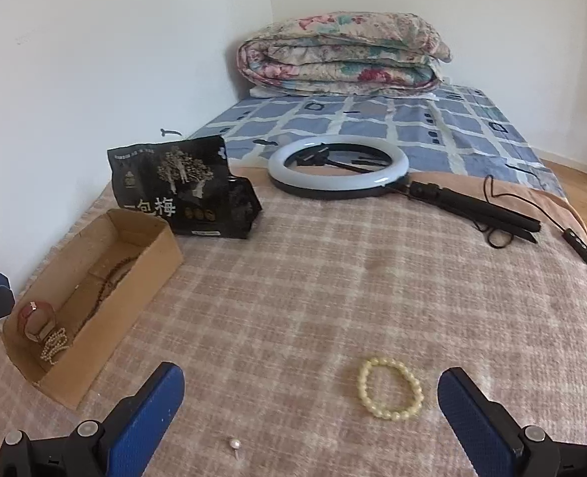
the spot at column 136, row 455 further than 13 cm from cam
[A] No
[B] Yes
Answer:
A
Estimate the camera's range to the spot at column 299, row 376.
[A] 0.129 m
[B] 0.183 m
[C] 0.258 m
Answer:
C
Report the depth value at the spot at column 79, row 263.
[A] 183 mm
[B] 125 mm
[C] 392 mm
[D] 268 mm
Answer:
C
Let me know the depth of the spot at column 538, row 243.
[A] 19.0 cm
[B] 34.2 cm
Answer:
B
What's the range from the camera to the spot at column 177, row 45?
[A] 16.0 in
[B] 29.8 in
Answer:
B
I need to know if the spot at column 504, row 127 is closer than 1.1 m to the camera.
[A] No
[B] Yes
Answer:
B
